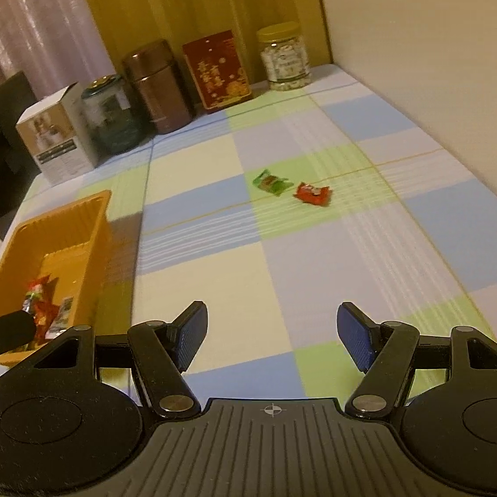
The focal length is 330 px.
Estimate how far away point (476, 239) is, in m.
0.31
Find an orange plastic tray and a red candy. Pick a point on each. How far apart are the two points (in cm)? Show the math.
Orange plastic tray: pixel (66, 243), depth ≈ 46.7 cm
Red candy: pixel (318, 196), depth ≈ 40.0 cm
Difference across the image ≈ 40.3 cm
Depth difference = 46.7 - 40.0 = 6.7 cm
Total distance = √(difference across the image² + depth difference²) = √(40.3² + 6.7²) = 40.9 cm
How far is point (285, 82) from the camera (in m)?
0.66
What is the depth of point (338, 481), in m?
0.04
